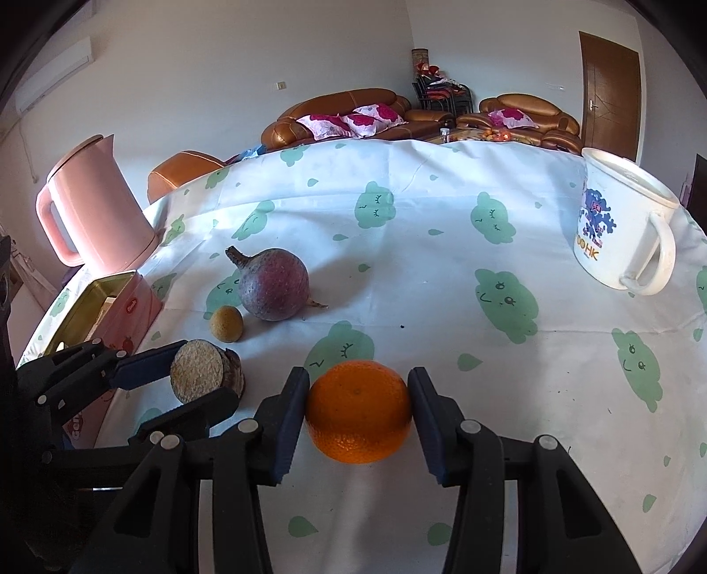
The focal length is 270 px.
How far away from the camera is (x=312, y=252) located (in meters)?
0.236

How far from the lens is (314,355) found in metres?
0.162

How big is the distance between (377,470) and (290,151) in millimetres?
362

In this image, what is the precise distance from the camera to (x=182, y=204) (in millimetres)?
356

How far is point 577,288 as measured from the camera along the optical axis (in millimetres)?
161

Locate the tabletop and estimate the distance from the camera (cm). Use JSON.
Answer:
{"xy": [442, 309], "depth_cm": 16.8}

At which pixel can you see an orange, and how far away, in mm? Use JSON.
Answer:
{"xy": [357, 411], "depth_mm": 97}

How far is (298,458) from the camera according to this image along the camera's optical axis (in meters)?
0.117

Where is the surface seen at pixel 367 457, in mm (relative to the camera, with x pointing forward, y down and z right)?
(96, 61, 4)

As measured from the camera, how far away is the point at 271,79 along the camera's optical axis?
1935mm

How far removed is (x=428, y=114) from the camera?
8.679 feet

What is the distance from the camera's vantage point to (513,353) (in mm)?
136

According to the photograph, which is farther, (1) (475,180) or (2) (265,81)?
(2) (265,81)

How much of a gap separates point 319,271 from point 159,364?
0.139 m

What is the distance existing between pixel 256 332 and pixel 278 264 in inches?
2.10

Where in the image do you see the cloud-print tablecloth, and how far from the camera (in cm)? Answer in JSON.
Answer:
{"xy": [442, 274], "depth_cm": 19.1}

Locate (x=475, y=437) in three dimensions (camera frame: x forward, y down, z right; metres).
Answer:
(0.070, 0.041, 0.036)

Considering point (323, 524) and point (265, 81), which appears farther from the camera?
point (265, 81)

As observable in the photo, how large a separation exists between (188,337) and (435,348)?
0.186m

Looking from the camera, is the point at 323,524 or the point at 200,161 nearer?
the point at 323,524
